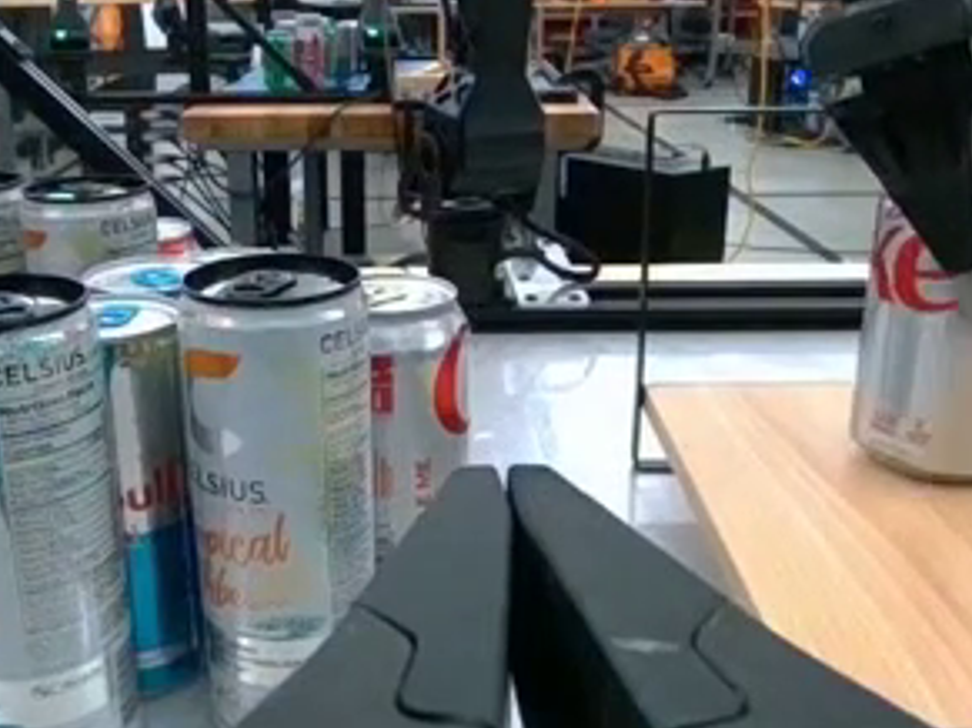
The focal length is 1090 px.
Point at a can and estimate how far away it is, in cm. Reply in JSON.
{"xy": [275, 312], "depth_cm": 31.2}
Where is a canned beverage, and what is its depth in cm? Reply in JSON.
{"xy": [956, 328], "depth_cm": 41.9}
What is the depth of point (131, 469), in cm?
35.5
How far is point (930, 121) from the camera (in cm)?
38.1
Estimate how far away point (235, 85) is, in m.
2.141
